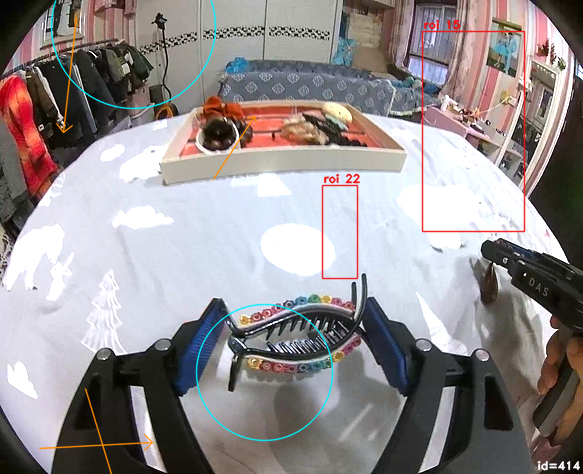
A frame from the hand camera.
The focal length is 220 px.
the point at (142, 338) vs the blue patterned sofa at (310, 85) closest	The point at (142, 338)
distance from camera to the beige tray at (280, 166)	266 mm
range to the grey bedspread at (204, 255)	183 mm
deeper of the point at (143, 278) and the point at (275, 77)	The point at (275, 77)
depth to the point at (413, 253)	196 mm
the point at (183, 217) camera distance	213 mm
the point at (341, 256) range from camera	190 mm
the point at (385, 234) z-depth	211 mm
